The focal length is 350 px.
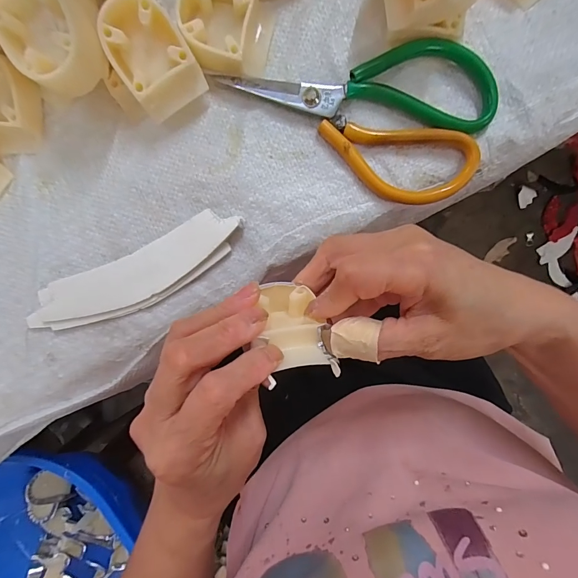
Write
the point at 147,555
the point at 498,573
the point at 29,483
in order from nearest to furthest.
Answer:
the point at 498,573 → the point at 147,555 → the point at 29,483

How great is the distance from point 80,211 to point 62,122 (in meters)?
0.063

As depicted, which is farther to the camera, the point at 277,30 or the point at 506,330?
the point at 277,30

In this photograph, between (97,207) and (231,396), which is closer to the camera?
(231,396)

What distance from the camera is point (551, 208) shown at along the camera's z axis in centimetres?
92.1

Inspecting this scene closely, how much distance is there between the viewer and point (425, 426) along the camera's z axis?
25.0 cm

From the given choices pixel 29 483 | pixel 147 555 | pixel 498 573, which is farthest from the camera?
pixel 29 483

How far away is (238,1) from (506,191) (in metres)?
0.923

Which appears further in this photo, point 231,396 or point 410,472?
point 410,472

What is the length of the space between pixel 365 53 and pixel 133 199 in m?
0.194

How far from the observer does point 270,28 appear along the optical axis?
25.4 cm

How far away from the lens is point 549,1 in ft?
0.806

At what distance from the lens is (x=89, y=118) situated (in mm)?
260

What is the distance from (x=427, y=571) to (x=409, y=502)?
0.142 ft

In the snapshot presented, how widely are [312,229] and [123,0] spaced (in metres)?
0.175

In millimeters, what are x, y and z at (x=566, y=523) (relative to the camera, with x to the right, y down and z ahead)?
(131, 111, 157)

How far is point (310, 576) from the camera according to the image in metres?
0.173

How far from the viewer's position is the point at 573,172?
0.916 metres

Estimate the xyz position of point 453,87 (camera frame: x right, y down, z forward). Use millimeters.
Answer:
(115, -139, 251)

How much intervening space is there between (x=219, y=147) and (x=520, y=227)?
953mm

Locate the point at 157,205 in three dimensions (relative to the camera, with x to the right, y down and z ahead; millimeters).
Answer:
(-97, -61, 261)

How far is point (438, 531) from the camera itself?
169 millimetres

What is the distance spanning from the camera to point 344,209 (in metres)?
0.256
